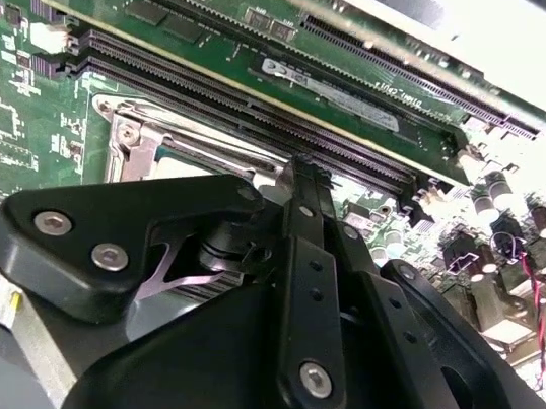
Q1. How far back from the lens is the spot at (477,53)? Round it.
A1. approximately 6 centimetres

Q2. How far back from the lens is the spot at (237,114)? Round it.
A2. approximately 15 centimetres

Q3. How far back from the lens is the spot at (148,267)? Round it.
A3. approximately 9 centimetres

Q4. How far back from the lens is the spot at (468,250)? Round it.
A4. approximately 17 centimetres

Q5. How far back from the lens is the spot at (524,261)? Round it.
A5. approximately 16 centimetres

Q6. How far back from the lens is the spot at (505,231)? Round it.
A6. approximately 17 centimetres

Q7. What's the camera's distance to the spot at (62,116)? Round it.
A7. approximately 17 centimetres

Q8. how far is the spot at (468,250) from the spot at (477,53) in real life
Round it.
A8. approximately 13 centimetres

